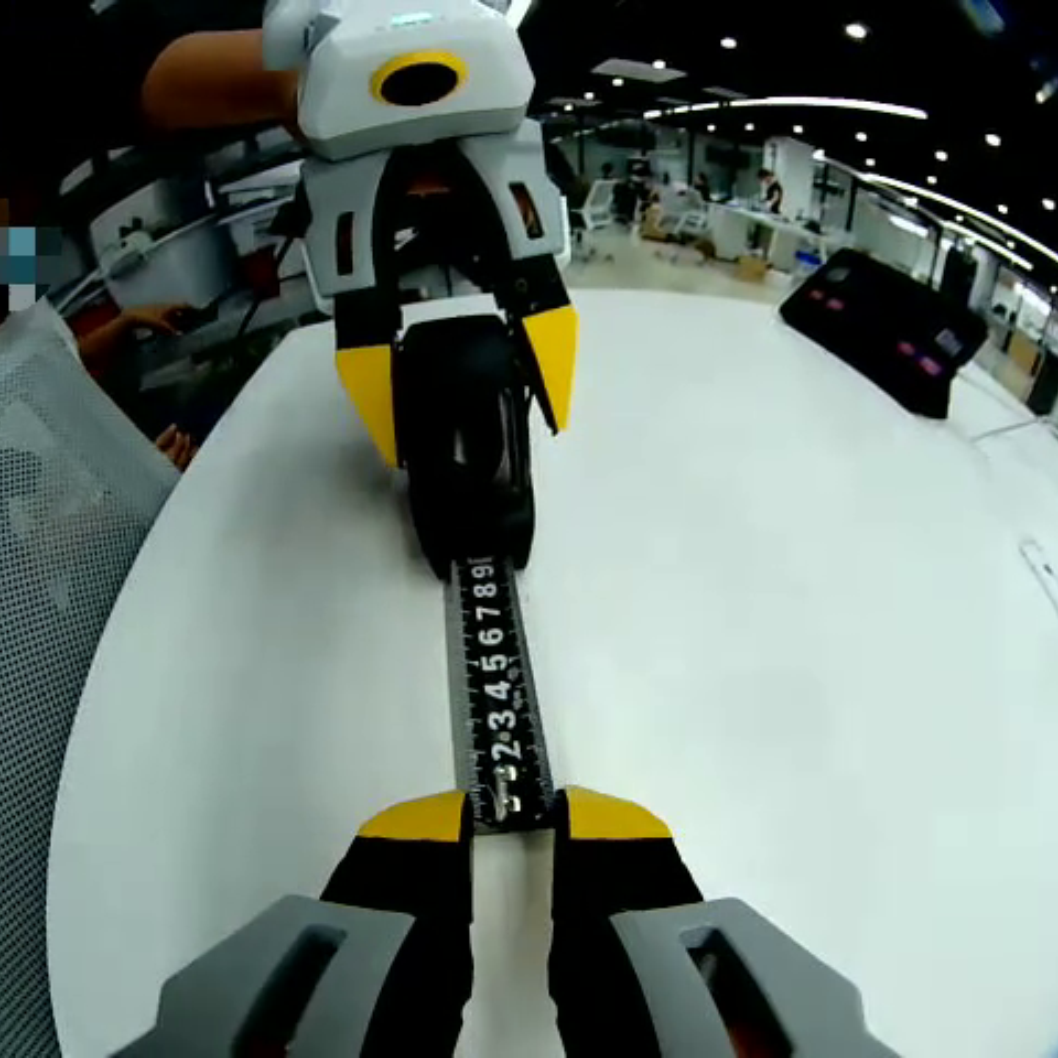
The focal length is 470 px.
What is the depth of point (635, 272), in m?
2.91
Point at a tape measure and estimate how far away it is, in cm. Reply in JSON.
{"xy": [501, 754], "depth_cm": 12.4}
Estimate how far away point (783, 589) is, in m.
0.17
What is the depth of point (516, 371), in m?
0.16
